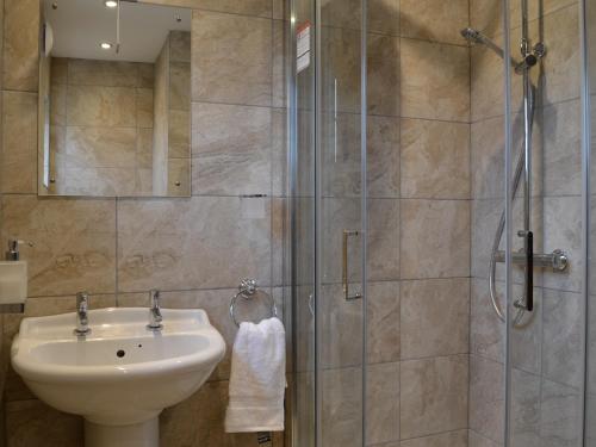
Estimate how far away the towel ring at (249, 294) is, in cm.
185.5
